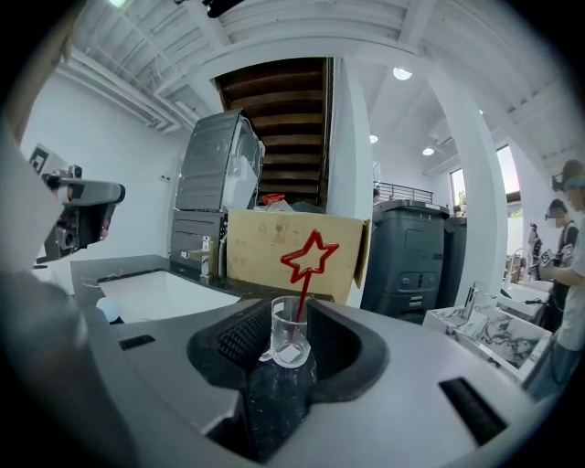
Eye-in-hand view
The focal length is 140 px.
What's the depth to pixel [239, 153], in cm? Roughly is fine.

Approximately 93 centimeters.

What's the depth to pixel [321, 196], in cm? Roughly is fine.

Approximately 241 centimeters.

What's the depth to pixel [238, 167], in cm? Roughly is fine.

Approximately 96 centimeters.

